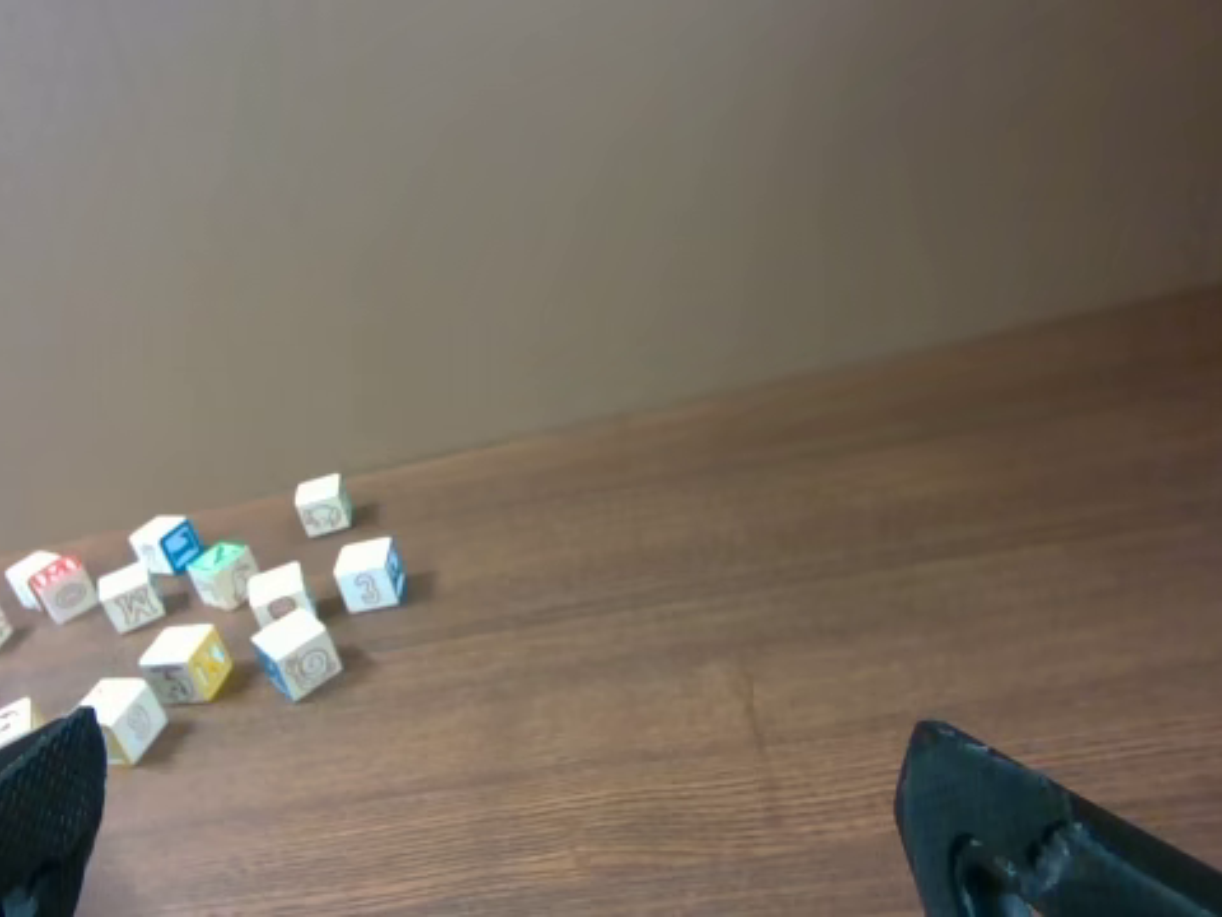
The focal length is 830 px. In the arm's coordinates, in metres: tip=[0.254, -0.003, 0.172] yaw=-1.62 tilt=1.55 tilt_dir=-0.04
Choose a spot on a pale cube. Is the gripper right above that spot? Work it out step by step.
Pale cube: at (296, 650)
Going straight down, the gripper lands: below the image
Gap right in the image ≈ -0.143 m
Gap up in the image ≈ 0.251 m
Image right, in the arm's axes = (cos(yaw), sin(yaw)) = (cos(-1.62), sin(-1.62)) = (-0.049, -0.999)
Image up, in the arm's axes = (-sin(yaw), cos(yaw)) = (0.999, -0.049)
Move = gap right × image right + gap up × image up = -0.143 × (-0.049, -0.999) + 0.251 × (0.999, -0.049) = (0.258, 0.131) m
Target = tip + move = (0.254, -0.003) + (0.258, 0.131) = (0.512, 0.128) m
Distance to move = √(0.258² + 0.131²) = 0.289 m
Lined up (within 0.02 m)? 0.289 ≥ 0.02, so no
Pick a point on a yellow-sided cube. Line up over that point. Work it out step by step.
Yellow-sided cube: at (184, 661)
Going straight down, the gripper lands: below the image
Gap right in the image ≈ -0.204 m
Gap up in the image ≈ 0.259 m
Image right, in the arm's axes = (cos(yaw), sin(yaw)) = (cos(-1.62), sin(-1.62)) = (-0.049, -0.999)
Image up, in the arm's axes = (-sin(yaw), cos(yaw)) = (0.999, -0.049)
Move = gap right × image right + gap up × image up = -0.204 × (-0.049, -0.999) + 0.259 × (0.999, -0.049) = (0.269, 0.191) m
Target = tip + move = (0.254, -0.003) + (0.269, 0.191) = (0.523, 0.188) m
Distance to move = √(0.269² + 0.191²) = 0.330 m
Lined up already (within 0.02 m)? 0.330 ≥ 0.02, so no
